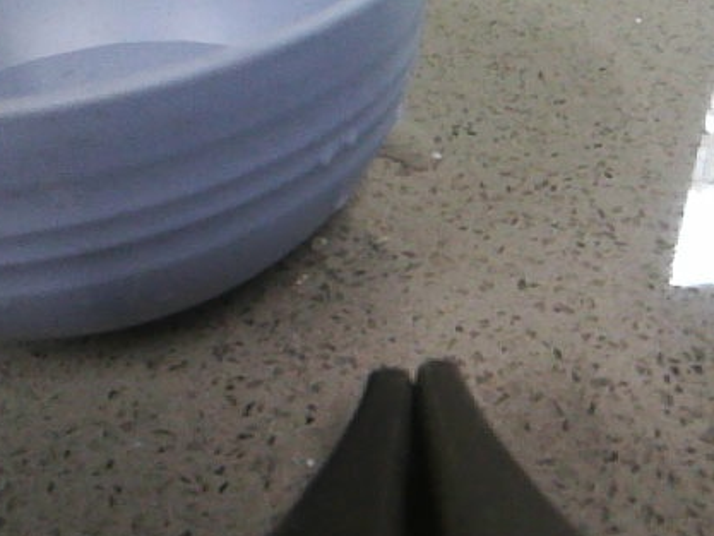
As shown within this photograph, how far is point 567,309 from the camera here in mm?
178

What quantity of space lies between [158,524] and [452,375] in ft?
0.21

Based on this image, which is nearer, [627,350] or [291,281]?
[627,350]

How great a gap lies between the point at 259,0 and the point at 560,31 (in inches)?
4.18

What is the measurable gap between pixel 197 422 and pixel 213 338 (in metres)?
0.02

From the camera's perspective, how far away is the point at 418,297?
0.601 ft

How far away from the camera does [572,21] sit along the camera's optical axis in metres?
0.28

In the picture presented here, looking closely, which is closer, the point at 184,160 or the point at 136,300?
the point at 184,160

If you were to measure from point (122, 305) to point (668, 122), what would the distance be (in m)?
0.16

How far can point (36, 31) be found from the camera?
0.764 ft

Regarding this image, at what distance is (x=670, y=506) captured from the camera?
142mm

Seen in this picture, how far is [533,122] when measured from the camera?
0.23 m

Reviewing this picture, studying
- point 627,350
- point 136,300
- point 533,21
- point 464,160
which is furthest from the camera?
point 533,21

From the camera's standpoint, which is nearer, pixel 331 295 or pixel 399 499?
pixel 399 499

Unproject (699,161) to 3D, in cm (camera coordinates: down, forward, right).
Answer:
(-2.8, 21.4, 9.0)

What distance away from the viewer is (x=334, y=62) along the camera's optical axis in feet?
0.41

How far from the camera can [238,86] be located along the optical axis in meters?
0.11

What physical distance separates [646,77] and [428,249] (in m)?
0.10

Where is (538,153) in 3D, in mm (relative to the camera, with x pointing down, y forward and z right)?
(-31, 220, 49)

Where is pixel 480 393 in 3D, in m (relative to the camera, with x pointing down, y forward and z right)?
(0.024, 0.163, 0.024)

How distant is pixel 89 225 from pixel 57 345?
0.07 metres

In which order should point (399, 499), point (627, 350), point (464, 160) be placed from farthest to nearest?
point (464, 160), point (627, 350), point (399, 499)

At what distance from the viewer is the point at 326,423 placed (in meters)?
0.16
